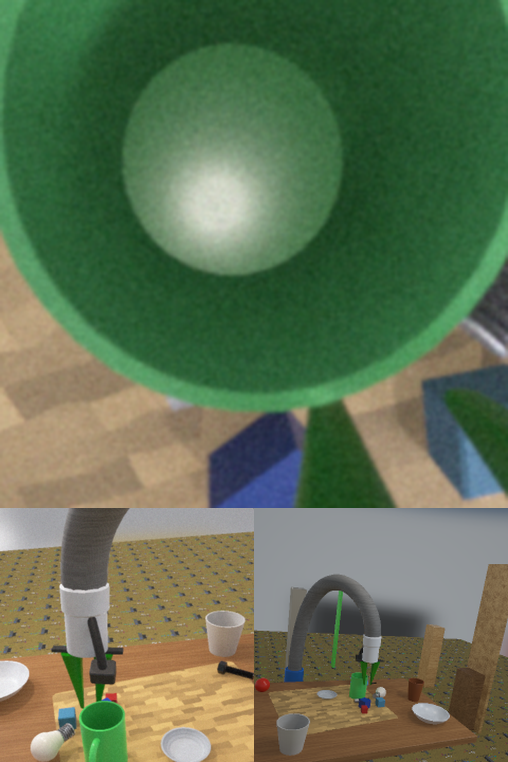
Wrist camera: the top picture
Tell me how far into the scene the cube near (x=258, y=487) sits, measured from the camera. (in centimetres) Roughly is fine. Approx. 14 cm
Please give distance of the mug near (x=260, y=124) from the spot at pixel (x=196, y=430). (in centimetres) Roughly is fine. Approx. 10 cm
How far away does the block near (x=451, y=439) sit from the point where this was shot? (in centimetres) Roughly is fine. Approx. 16 cm
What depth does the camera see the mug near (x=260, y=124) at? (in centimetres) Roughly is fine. Approx. 16 cm
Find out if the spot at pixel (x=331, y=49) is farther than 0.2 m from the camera No
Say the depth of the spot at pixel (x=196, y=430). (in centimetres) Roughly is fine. Approx. 17 cm
